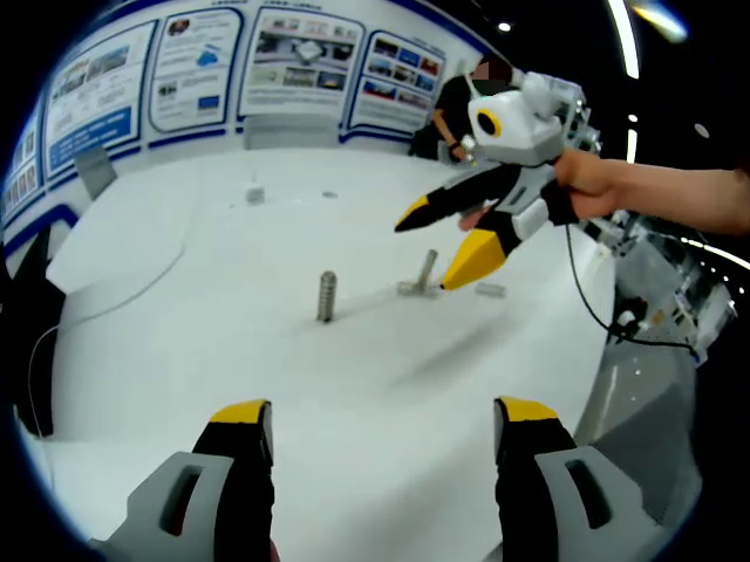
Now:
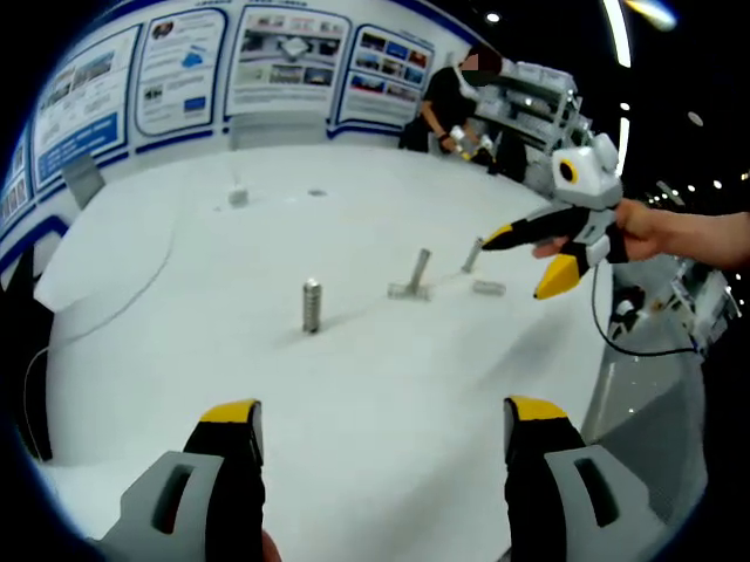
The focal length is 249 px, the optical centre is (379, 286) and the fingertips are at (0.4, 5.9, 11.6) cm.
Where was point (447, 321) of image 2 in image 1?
[452, 319]
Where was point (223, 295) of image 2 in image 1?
[238, 286]
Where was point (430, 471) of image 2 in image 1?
[429, 471]
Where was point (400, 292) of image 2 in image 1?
[408, 289]
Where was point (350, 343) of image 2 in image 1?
[361, 334]
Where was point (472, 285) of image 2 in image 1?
[476, 286]
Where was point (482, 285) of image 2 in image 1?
[484, 286]
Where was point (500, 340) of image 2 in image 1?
[502, 338]
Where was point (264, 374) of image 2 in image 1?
[274, 365]
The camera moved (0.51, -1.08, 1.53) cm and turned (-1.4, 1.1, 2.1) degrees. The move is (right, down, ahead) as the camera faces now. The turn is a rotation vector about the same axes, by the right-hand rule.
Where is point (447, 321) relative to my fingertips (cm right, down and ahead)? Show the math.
Match in image 1: (452, 319)
Lens distortion: small
Corrected for the turn = (452, 319) rotated by (1.4, -1.1, -2.1) degrees = (448, 310)
Parallax in y = 310 - 321 = -11 px
Pixels from centre = 310 - 286 = 24 px
Depth = (focal length × move down - pixels from centre × move ahead) / parallax = (249 × (-1.08) - 24 × 1.53) / (-11) = (-268.92 - 36.72) / (-11) = -305.64 / (-11) = 27.8 cm
Right of the camera ≈ 7.9 cm
Down from the camera ≈ 4.0 cm
From the fingertips = (right, down, depth) - fingertips = (7.9, 4.0, 27.8) - (0.4, 5.9, 11.6) = (7.5, -1.9, 16.2) cm
Between the fingers? no
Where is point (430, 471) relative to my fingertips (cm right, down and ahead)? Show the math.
Match in image 1: (429, 471)
Lens distortion: too large to triangulate
Depth ≈ 14.8 cm
Right of the camera ≈ 3.9 cm
Down from the camera ≈ 14.0 cm
From the fingertips = (right, down, depth) - fingertips = (3.9, 14.0, 14.8) - (0.4, 5.9, 11.6) = (3.5, 8.1, 3.2) cm
Between the fingers? no
